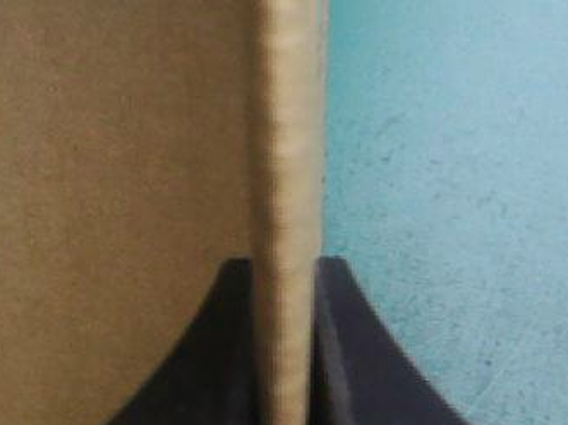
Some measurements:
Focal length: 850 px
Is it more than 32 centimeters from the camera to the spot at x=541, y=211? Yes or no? Yes
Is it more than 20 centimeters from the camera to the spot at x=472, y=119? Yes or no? Yes
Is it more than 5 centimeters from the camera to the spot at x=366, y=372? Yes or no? Yes
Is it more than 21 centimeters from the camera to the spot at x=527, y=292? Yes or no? Yes
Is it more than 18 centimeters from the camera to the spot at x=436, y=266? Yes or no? Yes
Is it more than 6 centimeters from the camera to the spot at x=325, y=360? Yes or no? Yes
